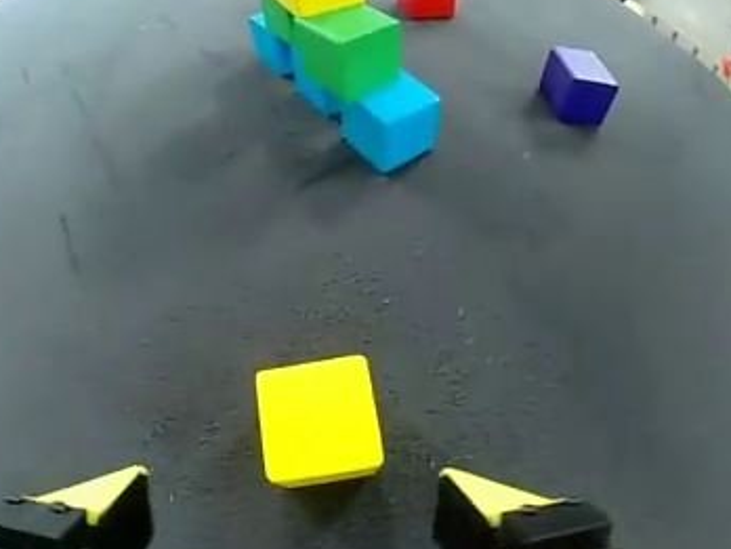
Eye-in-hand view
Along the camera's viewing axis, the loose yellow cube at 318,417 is 10.9 centimetres out.
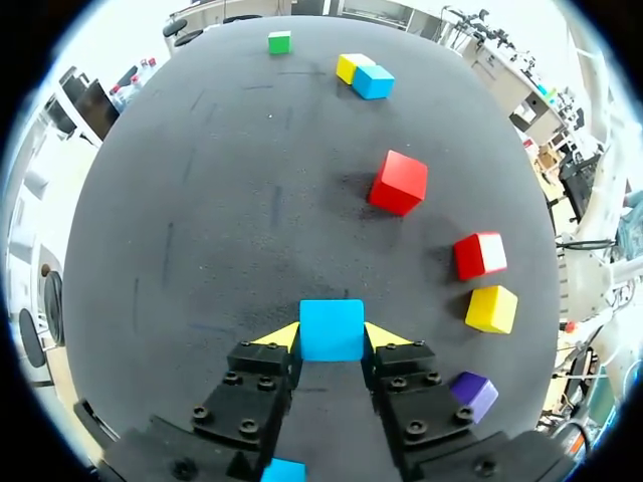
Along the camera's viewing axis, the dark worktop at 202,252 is 12.7 centimetres out.
